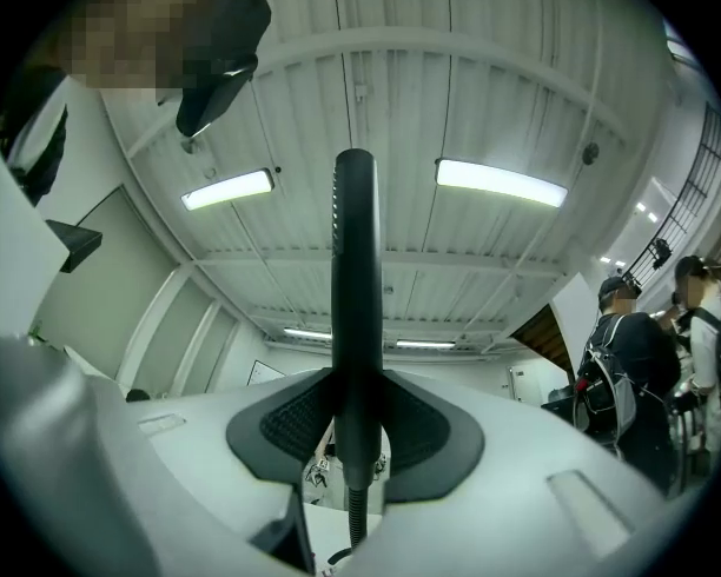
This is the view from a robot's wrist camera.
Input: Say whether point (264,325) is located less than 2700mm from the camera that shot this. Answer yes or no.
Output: No.
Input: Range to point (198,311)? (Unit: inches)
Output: 109.7in.
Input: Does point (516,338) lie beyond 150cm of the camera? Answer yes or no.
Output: Yes.
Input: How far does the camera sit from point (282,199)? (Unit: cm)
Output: 166.6cm.
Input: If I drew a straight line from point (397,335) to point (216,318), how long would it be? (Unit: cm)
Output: 413.3cm.
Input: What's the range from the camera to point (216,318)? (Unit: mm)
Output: 3309mm.
